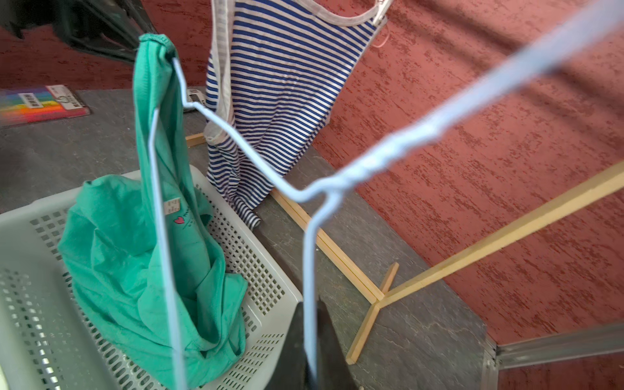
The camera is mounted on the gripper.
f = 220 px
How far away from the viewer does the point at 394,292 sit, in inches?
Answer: 17.8 inches
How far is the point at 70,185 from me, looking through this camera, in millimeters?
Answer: 407 millimeters
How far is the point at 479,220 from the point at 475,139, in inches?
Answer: 7.4 inches
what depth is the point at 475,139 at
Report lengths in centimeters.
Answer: 50.1 centimeters
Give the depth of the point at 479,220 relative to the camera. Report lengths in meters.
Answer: 0.545 meters
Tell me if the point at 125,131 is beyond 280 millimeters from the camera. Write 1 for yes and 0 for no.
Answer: 1
